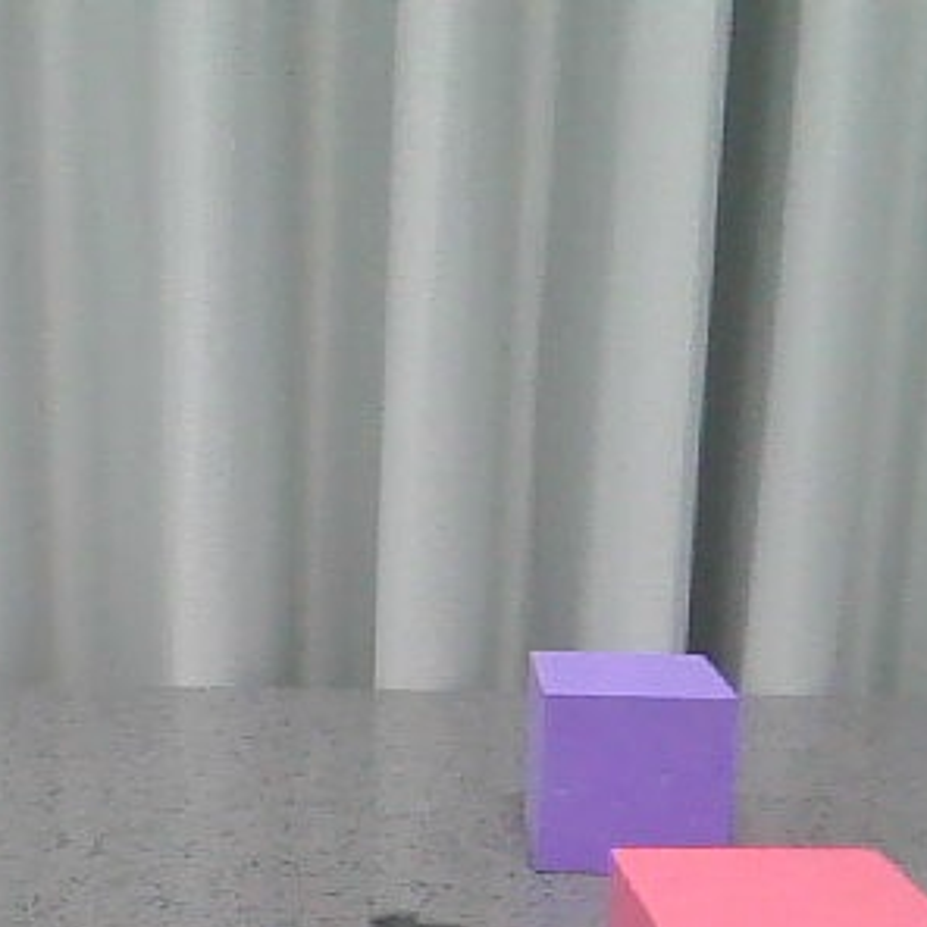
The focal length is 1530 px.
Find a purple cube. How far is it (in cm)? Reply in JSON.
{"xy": [627, 728], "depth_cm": 48.2}
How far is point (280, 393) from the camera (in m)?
0.71
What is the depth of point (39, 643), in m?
0.75
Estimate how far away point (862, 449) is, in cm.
72.4
